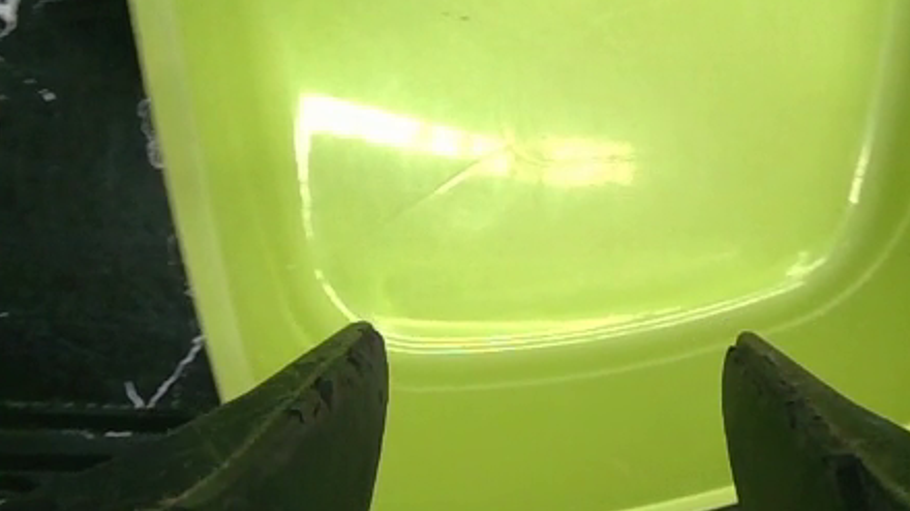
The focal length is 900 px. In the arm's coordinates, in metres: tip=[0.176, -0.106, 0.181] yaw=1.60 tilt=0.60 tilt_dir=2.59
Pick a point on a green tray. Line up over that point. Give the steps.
Green tray: at (633, 13)
Going straight down, the gripper lands at: (378, 115)
Error right in the image: about 0.090 m
Error up in the image: about 0.028 m
Image right, in the arm's axes = (cos(yaw), sin(yaw)) = (cos(1.60), sin(1.60)) = (-0.029, 1.000)
Image up, in the arm's axes = (-sin(yaw), cos(yaw)) = (-1.000, -0.029)
Move = error right * image right + error up * image up = 0.090 * (-0.029, 1.000) + 0.028 * (-1.000, -0.029) = (-0.031, 0.089) m
Goal = tip + move = (0.176, -0.106) + (-0.031, 0.089) = (0.145, -0.017) m
Length of the move = sqrt((-0.031)^2 + 0.089^2) = 0.094 m
Lined up before moving (within 0.02 m)? 0.094 >= 0.02, so no
